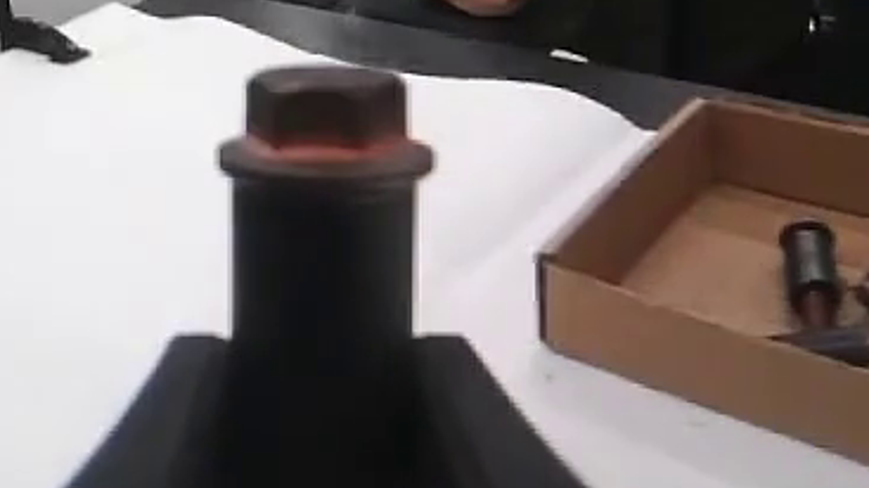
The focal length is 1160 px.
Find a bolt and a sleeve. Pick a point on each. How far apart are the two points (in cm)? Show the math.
Bolt: pixel (323, 124), depth ≈ 11.0 cm
Sleeve: pixel (318, 339), depth ≈ 10.6 cm
Difference in the image plane ≈ 2.0 cm
Depth difference = 11.0 - 10.6 = 0.4 cm
Distance = sqrt(difference in the image plane^2 + depth difference^2) = sqrt(2.0^2 + 0.4^2) = 2.0 cm
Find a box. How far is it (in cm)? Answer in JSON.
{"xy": [744, 377], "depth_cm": 38.0}
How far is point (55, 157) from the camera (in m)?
0.623
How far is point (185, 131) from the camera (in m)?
0.635
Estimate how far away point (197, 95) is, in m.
0.678
